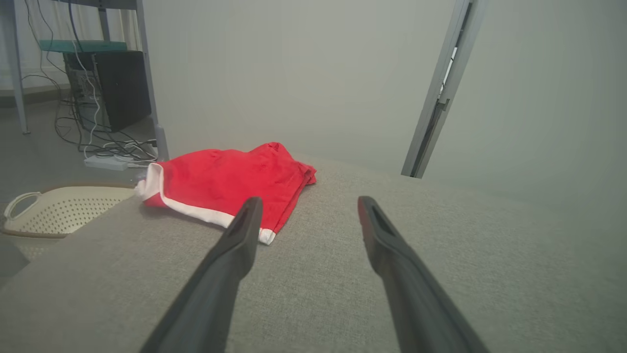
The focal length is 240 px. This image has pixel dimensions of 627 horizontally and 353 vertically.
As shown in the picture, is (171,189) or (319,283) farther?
(171,189)

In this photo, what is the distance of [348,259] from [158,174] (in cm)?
24.6

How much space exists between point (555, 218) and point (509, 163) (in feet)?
1.21

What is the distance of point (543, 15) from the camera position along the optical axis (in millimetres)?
560

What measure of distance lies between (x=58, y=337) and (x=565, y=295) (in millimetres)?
468

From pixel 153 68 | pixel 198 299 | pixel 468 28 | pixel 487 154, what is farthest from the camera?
pixel 153 68

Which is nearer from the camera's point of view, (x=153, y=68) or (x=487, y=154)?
(x=487, y=154)

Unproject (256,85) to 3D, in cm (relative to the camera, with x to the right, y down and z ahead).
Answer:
(-18.4, -28.0, 80.7)

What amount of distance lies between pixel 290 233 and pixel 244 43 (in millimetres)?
689

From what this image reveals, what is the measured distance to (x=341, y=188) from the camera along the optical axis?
396 mm

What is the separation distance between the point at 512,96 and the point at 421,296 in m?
0.81

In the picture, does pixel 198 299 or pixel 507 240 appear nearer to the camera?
pixel 198 299

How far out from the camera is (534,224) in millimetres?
369

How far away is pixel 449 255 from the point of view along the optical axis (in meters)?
0.28

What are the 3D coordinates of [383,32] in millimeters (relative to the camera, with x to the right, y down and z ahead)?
(194, -376, 656)

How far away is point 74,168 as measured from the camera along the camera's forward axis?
3.822ft

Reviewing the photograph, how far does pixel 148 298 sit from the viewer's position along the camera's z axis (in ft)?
0.67

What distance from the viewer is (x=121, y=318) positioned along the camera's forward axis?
0.617 ft

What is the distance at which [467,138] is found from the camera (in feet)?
2.35

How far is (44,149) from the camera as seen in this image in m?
1.22

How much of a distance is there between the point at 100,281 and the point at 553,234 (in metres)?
0.57

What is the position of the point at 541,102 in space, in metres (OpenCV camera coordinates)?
(0.615, -0.183, 0.628)

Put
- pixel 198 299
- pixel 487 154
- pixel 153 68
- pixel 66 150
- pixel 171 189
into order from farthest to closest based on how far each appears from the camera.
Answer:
pixel 66 150
pixel 153 68
pixel 487 154
pixel 171 189
pixel 198 299
